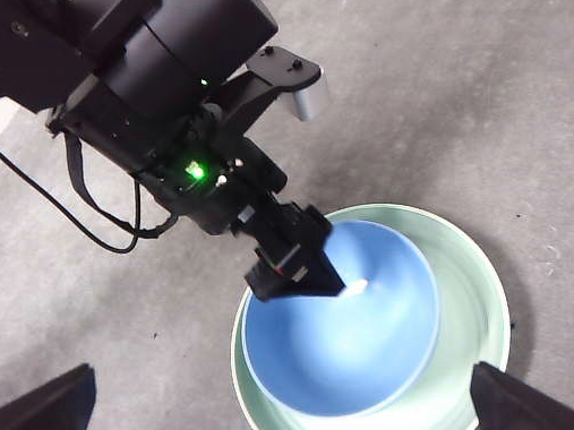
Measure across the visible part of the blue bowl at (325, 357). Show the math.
Actual size ≈ 13.5 cm
Edges: (265, 393), (426, 262)
Apparent size = √((426 - 265)² + (393 - 262)²) = 208 px
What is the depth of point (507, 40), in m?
0.433
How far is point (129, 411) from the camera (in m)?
0.440
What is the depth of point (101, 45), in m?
0.219
